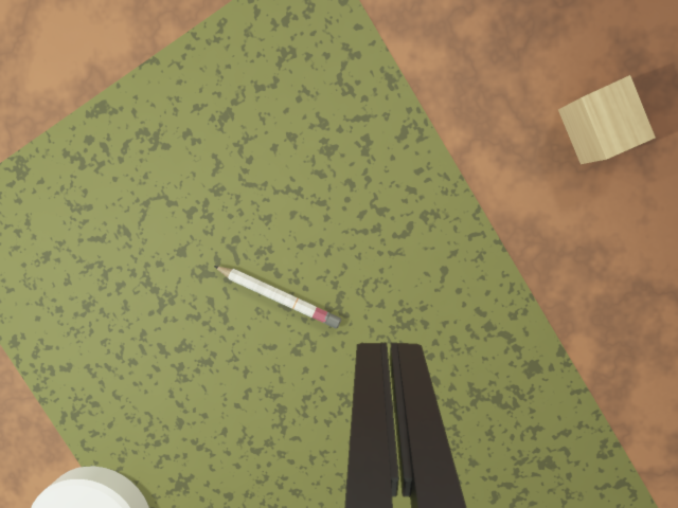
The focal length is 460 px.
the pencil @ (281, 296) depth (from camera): 12.9 in.
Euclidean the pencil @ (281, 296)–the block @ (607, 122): 9.2 in.
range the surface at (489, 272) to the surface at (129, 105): 11.0 in.
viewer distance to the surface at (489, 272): 12.7 in.
